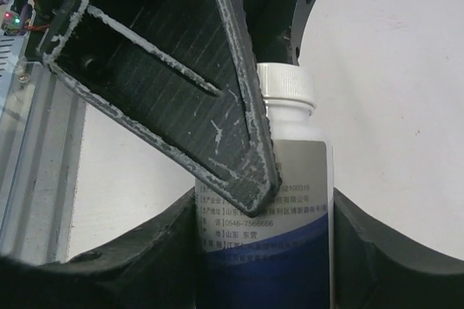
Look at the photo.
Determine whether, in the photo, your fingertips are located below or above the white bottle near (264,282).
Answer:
above
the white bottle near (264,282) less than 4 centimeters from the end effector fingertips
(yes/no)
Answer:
no
